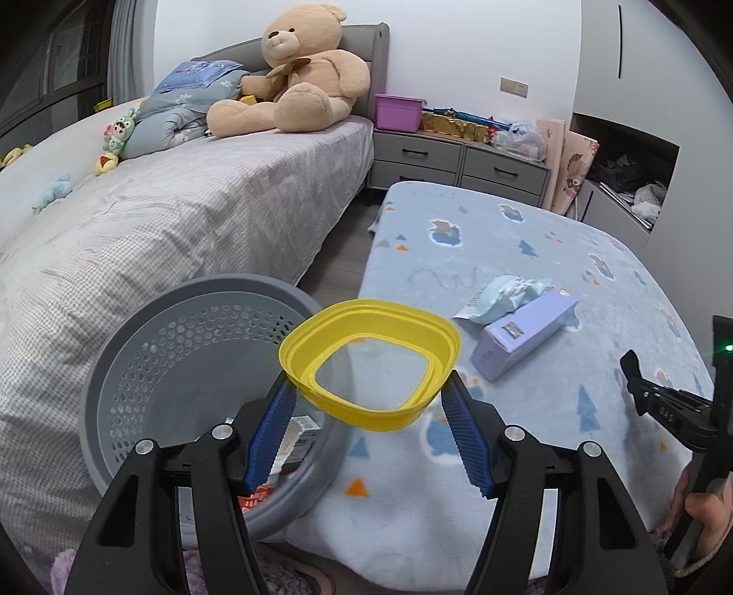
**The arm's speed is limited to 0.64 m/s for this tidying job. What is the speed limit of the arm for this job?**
The arm's speed is limited to 0.64 m/s.

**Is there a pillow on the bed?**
Yes, there is a pillow on the bed.

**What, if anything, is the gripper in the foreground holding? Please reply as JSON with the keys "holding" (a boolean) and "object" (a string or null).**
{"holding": true, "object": "yellow ring-shaped plastic piece with an open centre"}

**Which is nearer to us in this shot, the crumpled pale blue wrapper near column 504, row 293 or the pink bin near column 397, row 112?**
crumpled pale blue wrapper

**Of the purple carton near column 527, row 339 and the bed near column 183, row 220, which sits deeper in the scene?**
bed

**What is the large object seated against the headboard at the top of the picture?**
It is a large beige teddy bear.

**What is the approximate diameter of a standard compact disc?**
About 12 centimetres.

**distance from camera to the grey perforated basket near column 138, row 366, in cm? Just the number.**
23.4

